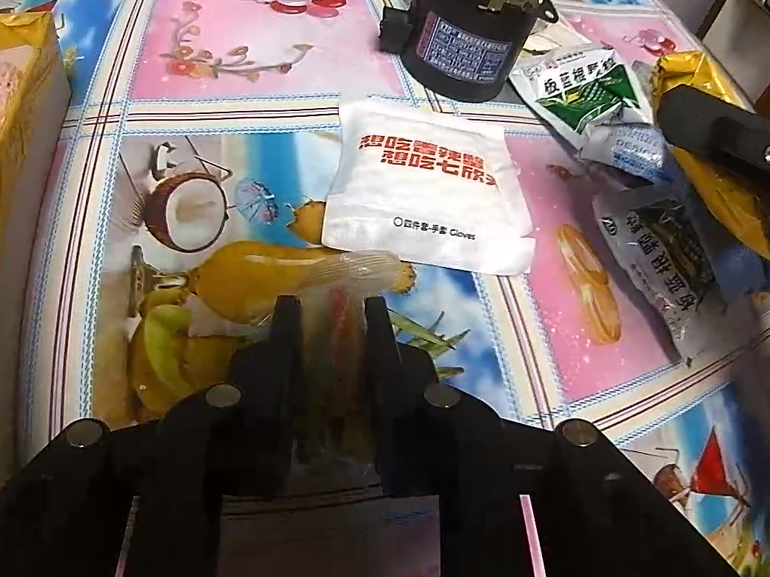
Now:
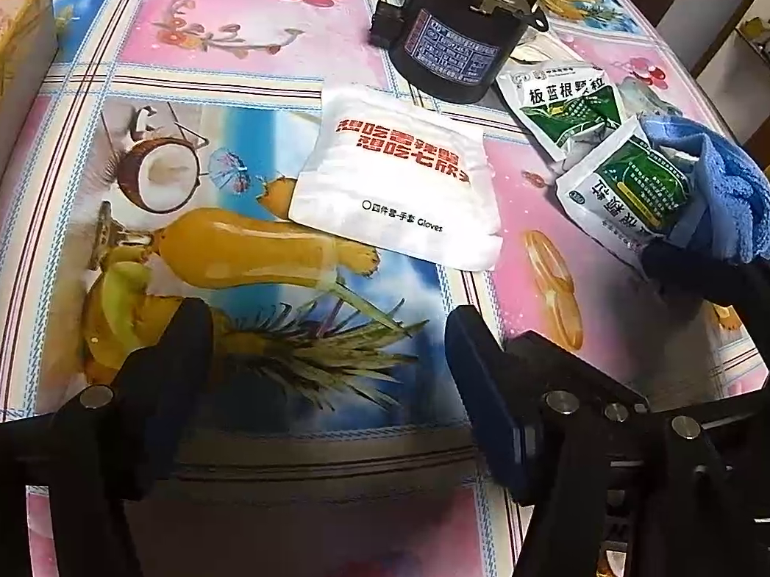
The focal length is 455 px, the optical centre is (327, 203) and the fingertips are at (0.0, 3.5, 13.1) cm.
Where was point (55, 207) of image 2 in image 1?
[86, 257]
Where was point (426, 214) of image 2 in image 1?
[457, 223]
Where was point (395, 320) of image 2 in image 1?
[437, 334]
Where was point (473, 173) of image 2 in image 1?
[500, 175]
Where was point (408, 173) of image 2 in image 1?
[435, 184]
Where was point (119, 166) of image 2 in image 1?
[145, 208]
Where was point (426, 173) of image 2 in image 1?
[452, 182]
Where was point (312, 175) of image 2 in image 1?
[340, 198]
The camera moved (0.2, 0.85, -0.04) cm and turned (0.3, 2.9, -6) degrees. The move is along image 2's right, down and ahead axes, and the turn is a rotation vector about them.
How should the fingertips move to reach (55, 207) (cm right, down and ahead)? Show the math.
Same point in image 1: (86, 257)
Lens distortion: too large to triangulate
Depth ≈ 13.3 cm
Right of the camera ≈ -9.1 cm
Down from the camera ≈ 0.1 cm
Offset = (right, down, depth) - fingertips = (-9.1, 0.1, 13.3) - (0.0, 3.5, 13.1) = (-9.1, -3.4, 0.2) cm
If I closed now, would that point be between the fingertips? no
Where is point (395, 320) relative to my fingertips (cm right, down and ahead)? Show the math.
Same point in image 1: (437, 334)
Lens distortion: too large to triangulate
Depth ≈ 14.2 cm
Right of the camera ≈ 2.2 cm
Down from the camera ≈ 3.8 cm
Offset = (right, down, depth) - fingertips = (2.2, 3.8, 14.2) - (0.0, 3.5, 13.1) = (2.2, 0.3, 1.1) cm
If I closed now, would that point be between the fingertips? maybe
